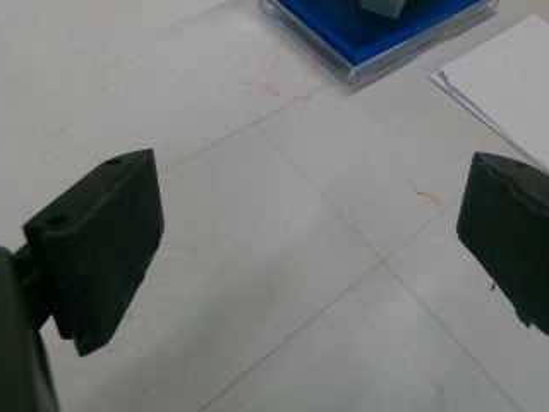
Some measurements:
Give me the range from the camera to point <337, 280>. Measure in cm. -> 15.3 centimetres.
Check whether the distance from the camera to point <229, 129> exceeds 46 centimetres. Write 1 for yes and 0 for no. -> 0
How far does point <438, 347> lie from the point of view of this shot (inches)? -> 5.6 inches.
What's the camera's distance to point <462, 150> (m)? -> 0.187 metres.
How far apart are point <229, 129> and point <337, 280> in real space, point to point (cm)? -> 9.2 centimetres.
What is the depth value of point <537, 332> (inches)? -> 5.7 inches.
